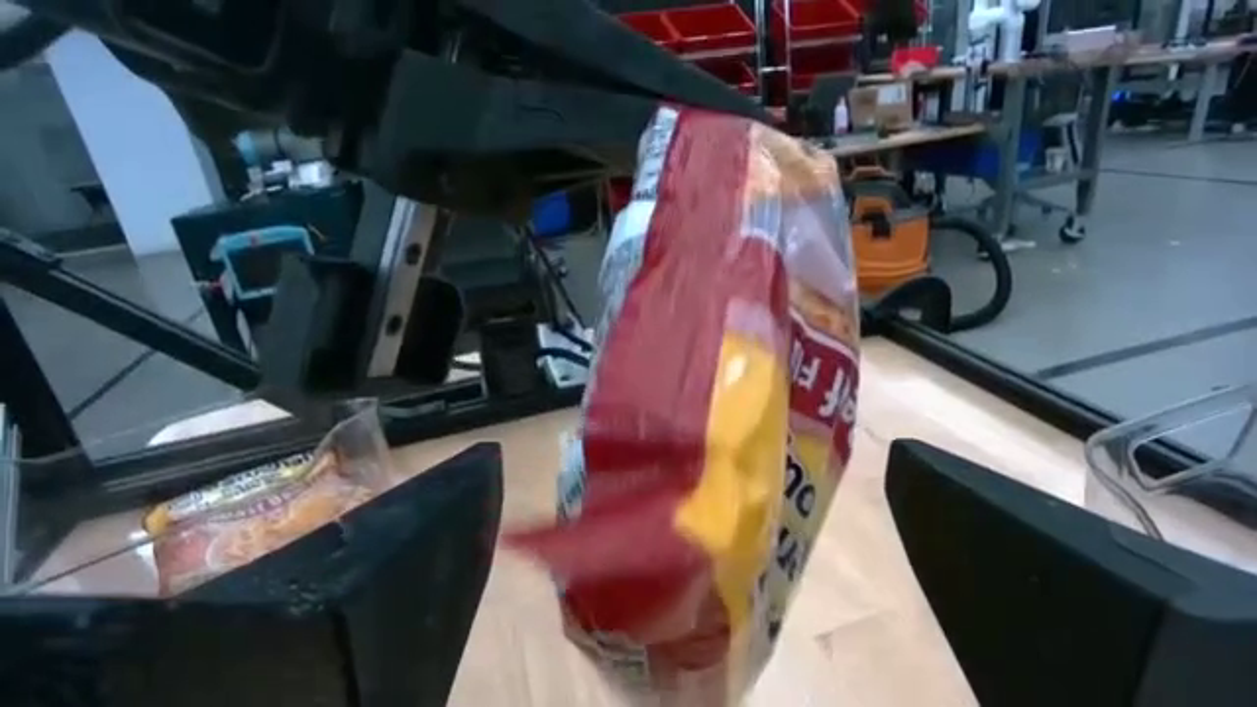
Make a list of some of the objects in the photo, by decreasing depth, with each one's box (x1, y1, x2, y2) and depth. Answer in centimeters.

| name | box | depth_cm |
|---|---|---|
| wooden workbench | [858, 39, 1257, 84] | 389.0 |
| cardboard box | [847, 82, 913, 132] | 324.1 |
| wooden workbench | [823, 124, 986, 159] | 297.8 |
| orange vacuum cleaner | [845, 165, 931, 297] | 269.0 |
| clear plastic bin | [0, 401, 397, 597] | 44.3 |
| orange snack bag | [143, 405, 393, 595] | 34.9 |
| wooden workbench | [59, 340, 1084, 707] | 31.3 |

